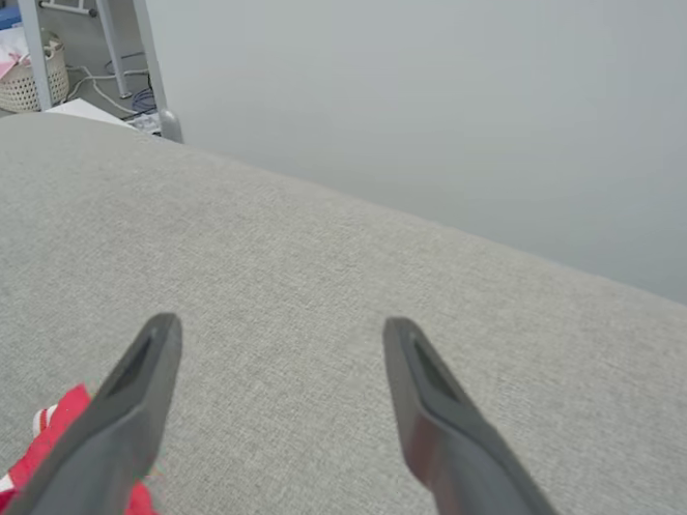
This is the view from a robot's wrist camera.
[INFO] less depth (the surface at (376, 265) vs the surface at (248, 136)): The surface at (376, 265).
[INFO] closest between the surface at (541, 235) and the surface at (232, 388): The surface at (232, 388).
[INFO] the surface at (399, 80) distance from viewpoint: 59.9 cm.
[INFO] the surface at (638, 426) distance from lens: 27.2 cm.
[INFO] the surface at (59, 56) observed depth: 141.2 cm.
